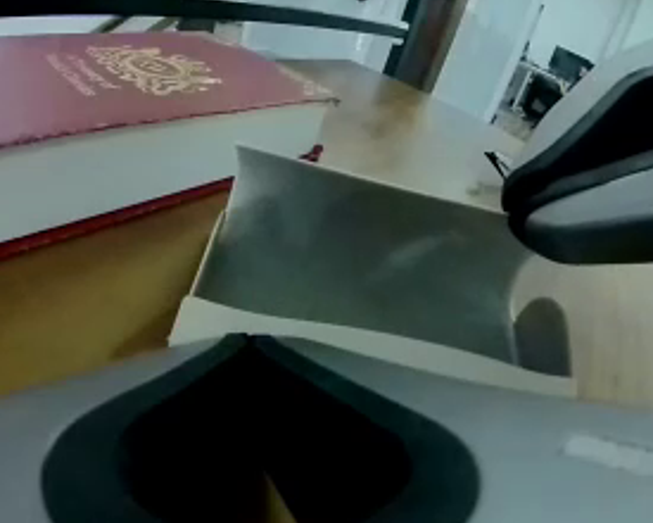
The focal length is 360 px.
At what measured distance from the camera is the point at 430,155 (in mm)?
345

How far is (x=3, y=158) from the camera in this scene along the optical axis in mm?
89

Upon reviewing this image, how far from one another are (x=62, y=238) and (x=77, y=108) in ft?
0.192

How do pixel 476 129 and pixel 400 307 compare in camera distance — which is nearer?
pixel 400 307

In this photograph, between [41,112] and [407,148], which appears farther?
[407,148]

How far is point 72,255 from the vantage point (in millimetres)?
128

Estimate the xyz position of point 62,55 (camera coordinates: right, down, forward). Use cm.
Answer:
(-15.6, -11.8, 15.1)

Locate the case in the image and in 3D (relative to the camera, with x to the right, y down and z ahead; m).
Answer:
[392,257], at (0.028, -0.001, 0.157)

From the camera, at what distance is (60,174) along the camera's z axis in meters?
0.113

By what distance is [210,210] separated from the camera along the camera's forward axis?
0.600 feet

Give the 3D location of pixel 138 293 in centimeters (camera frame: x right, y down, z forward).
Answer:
(-7.3, 1.6, 13.2)

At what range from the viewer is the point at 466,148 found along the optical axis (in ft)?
1.307

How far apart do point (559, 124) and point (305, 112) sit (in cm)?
14.3

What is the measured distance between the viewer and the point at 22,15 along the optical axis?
21.9 centimetres

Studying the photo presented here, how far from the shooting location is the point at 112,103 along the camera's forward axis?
0.421 feet

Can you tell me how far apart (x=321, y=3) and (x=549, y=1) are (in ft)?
11.359

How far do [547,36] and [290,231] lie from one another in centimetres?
595.7

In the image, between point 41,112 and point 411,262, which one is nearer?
point 41,112
